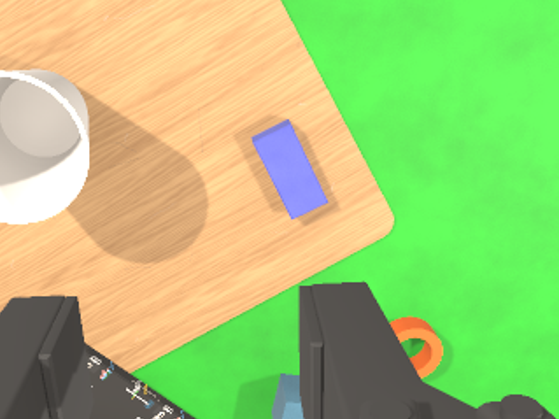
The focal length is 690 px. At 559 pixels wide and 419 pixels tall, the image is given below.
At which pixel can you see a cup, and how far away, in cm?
[13,144], 47.4 cm

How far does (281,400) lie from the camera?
1.822ft

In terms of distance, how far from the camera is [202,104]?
48.4 cm

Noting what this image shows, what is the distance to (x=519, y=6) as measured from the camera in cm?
48.9

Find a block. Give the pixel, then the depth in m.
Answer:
[290,169], 0.491 m

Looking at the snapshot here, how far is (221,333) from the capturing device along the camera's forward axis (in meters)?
0.554

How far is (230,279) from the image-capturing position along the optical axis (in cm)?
53.4

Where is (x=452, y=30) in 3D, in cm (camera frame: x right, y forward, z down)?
(11.8, 48.9, -12.2)

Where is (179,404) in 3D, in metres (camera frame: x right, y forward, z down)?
(-0.085, 0.573, 0.166)

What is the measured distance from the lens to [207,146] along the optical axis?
495mm

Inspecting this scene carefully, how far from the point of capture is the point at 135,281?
526 mm

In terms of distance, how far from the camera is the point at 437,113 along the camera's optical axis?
0.509 meters
